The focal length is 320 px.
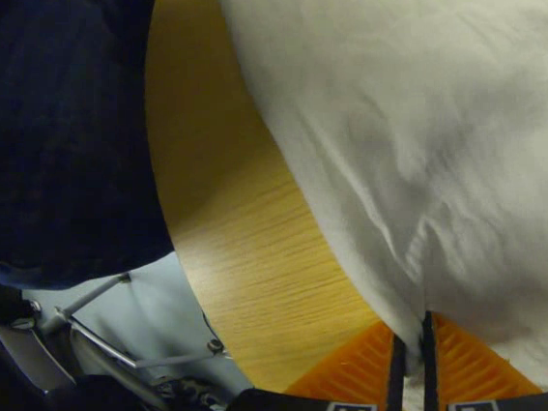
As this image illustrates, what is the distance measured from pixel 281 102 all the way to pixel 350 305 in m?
0.112

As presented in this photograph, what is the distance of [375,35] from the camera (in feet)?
0.409

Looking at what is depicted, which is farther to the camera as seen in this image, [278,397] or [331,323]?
[331,323]

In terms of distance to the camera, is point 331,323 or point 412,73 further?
point 331,323

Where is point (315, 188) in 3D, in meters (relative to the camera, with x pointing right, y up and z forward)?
(0.018, 0.009, 0.137)

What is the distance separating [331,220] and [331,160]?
3.0 centimetres

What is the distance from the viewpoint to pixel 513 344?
101 millimetres

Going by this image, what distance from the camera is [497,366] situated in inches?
2.86

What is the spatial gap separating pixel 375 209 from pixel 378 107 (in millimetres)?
51

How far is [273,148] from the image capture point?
0.478 ft

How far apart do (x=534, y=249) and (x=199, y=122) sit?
0.183 m

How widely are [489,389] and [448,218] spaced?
80mm

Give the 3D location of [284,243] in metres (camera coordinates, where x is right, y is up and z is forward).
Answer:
(0.004, -0.020, 0.145)

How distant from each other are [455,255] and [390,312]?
0.041m

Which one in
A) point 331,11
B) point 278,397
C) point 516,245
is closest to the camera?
point 278,397

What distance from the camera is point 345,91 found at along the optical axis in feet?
0.427

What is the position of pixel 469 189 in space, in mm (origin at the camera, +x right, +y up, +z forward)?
(78, 7, 107)

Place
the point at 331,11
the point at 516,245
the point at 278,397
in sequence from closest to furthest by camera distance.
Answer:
the point at 278,397, the point at 516,245, the point at 331,11

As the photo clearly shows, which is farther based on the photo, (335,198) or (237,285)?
(237,285)

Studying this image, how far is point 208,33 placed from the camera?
0.168 meters

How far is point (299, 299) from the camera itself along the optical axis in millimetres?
144

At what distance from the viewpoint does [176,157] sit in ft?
0.569

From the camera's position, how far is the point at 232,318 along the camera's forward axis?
16.2 cm
